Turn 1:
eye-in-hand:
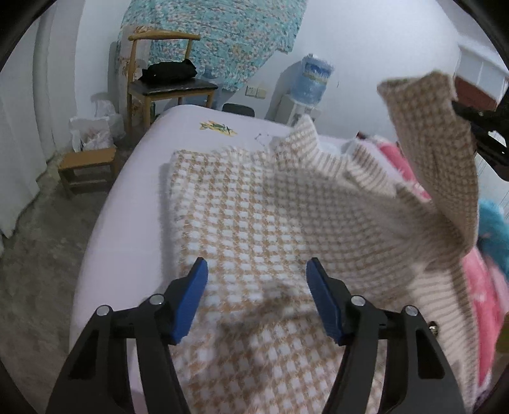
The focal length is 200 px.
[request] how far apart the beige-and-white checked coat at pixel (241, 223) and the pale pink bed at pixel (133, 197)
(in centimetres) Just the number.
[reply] 11.0
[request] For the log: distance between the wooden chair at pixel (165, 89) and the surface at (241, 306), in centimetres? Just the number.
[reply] 87.4
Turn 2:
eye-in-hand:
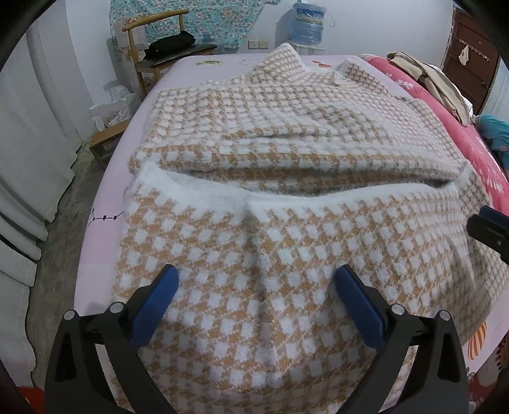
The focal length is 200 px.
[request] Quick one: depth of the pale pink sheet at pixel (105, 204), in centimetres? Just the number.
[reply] 14.8
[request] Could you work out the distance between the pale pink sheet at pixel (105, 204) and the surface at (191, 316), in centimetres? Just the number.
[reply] 13.9
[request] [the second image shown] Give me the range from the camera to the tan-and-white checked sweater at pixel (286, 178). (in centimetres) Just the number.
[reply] 13.3
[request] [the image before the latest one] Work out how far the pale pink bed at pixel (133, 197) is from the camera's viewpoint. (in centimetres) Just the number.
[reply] 16.5
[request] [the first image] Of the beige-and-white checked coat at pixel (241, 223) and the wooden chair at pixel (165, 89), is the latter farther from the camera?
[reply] yep
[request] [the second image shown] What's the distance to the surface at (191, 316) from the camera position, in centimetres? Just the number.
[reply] 8.9
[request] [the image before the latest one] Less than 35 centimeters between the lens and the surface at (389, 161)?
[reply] nope
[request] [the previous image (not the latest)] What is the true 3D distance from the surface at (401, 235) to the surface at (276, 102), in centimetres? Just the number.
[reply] 156.0
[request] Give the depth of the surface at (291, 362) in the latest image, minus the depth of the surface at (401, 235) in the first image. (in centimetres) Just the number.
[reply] -13.0
